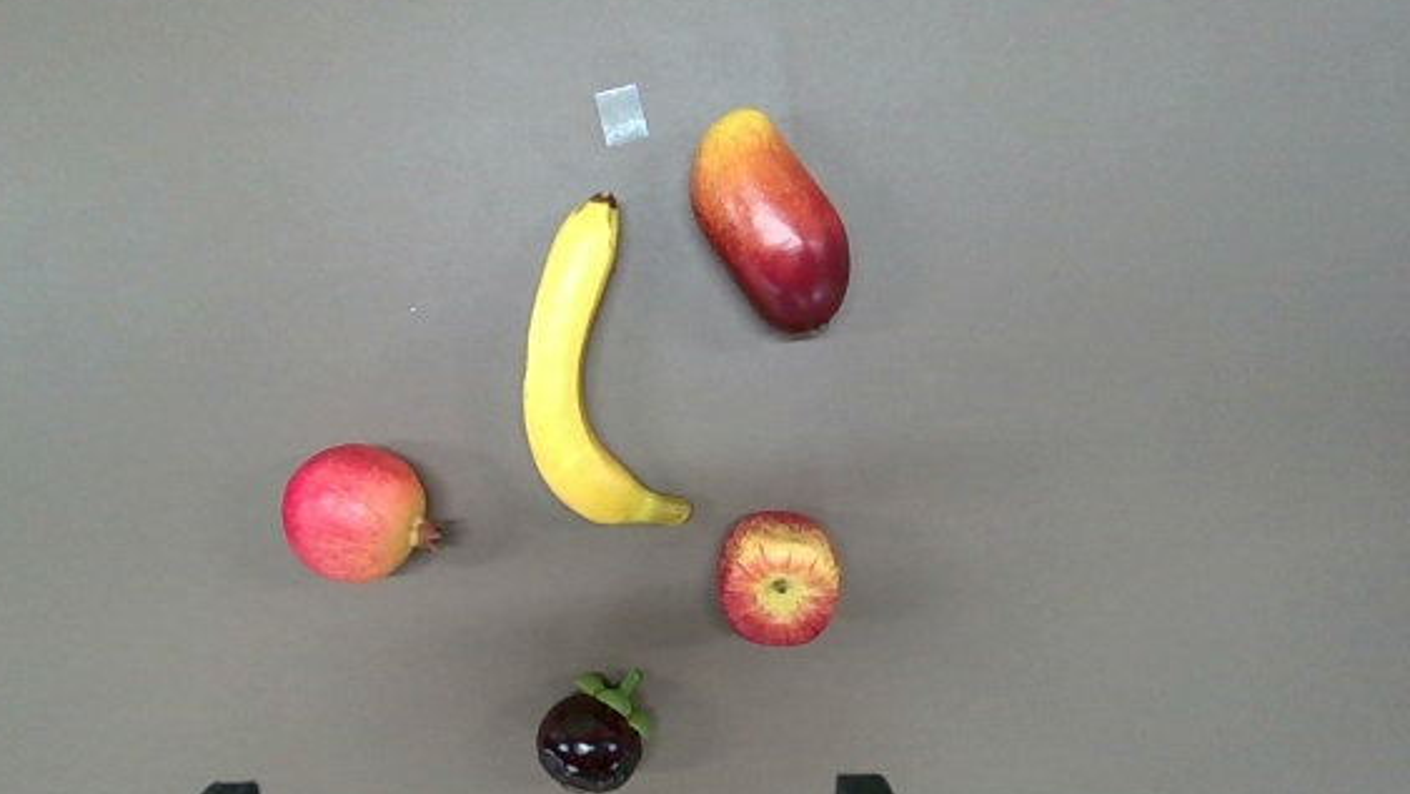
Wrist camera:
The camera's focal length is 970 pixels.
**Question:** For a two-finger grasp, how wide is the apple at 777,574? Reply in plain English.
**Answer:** The apple at 777,574 measures 6.5 centimetres across.

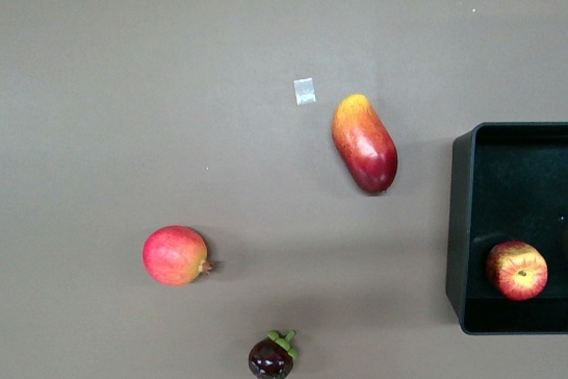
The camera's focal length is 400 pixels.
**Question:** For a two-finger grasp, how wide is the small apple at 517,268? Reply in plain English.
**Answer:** The small apple at 517,268 measures 7.7 centimetres across.

